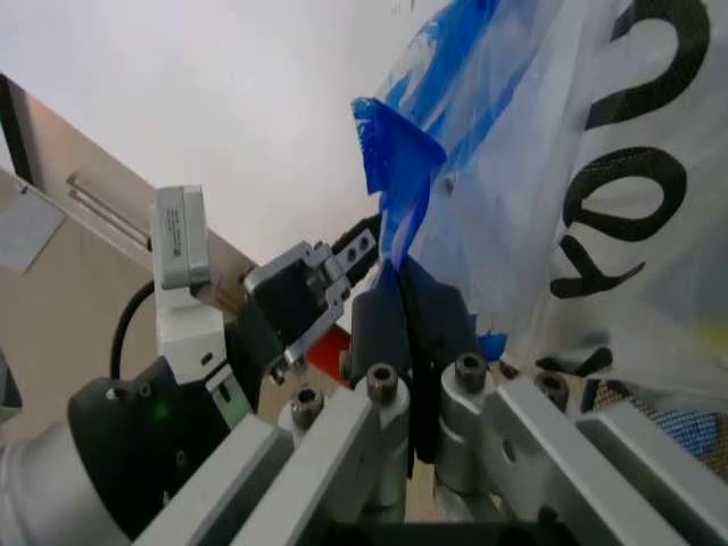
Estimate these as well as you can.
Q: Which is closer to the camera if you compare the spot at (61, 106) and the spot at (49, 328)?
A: the spot at (61, 106)
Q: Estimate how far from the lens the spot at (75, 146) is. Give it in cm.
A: around 245.8 cm
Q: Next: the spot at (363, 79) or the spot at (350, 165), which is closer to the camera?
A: the spot at (363, 79)
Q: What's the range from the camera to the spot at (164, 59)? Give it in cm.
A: around 55.6 cm
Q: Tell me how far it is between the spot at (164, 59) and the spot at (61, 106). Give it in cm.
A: around 26.6 cm
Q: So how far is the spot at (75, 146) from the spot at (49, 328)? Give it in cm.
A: around 137.7 cm
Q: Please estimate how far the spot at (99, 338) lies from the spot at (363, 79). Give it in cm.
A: around 166.3 cm
